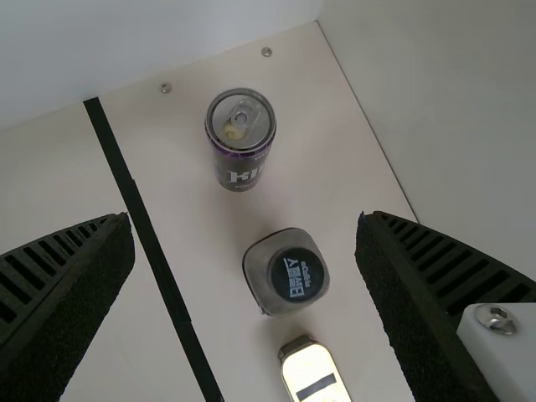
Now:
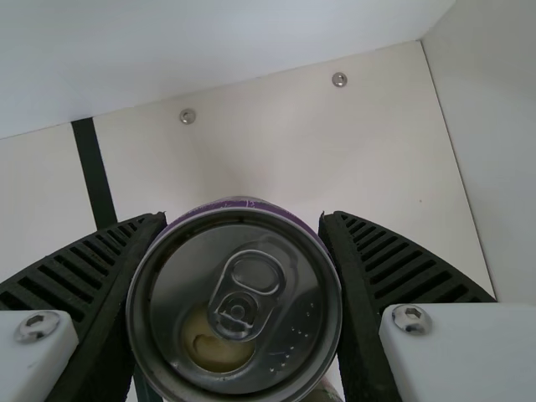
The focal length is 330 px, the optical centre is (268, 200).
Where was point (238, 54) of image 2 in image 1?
[195, 37]
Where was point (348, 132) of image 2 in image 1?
[278, 85]
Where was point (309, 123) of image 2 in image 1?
[250, 83]
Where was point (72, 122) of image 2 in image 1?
[84, 102]
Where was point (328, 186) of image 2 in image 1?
hidden
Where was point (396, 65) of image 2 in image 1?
[303, 39]
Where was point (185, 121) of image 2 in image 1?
[164, 91]
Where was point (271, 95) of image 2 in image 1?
[222, 67]
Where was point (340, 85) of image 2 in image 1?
[267, 55]
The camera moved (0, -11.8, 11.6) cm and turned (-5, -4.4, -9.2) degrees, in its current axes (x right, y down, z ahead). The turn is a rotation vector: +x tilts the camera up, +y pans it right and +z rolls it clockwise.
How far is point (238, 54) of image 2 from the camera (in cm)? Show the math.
Match in image 1: (195, 37)
Lens distortion: small
Corrected for the turn = (195, 37) rotated by (5, 4.4, 9.2) degrees = (248, -6)
Disparity in y = -6 − 54 = -60 px
Pixels from centre = -6 − 200 = -206 px
Depth = (focal length × move down − pixels from centre × move ahead) / disparity = (330 × (-11.8) − (-206) × 11.6) / (-60) = (-3894 − (-2389.6)) / (-60) = -1504.4 / (-60) = 25.1 cm
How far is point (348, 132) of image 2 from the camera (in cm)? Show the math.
Match in image 1: (278, 85)
Lens distortion: small
Corrected for the turn = (278, 85) rotated by (5, 4.4, 9.2) degrees = (326, 56)
Disparity in y = 56 − 132 = -76 px
Pixels from centre = 56 − 200 = -144 px
Depth = (focal length × move down − pixels from centre × move ahead) / disparity = (330 × (-11.8) − (-144) × 11.6) / (-76) = (-3894 − (-1670.4)) / (-76) = -2223.6 / (-76) = 29.3 cm
